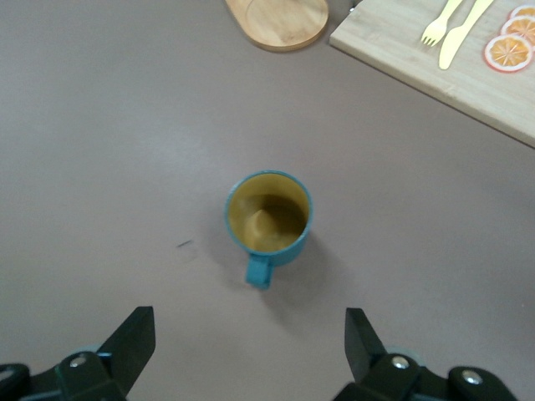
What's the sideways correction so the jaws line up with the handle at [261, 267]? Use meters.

right by 0.002

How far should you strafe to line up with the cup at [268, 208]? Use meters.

right by 0.008

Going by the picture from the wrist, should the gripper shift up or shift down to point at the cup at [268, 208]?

up

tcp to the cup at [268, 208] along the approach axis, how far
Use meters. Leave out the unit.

0.235

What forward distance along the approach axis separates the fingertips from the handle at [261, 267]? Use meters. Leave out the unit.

0.132

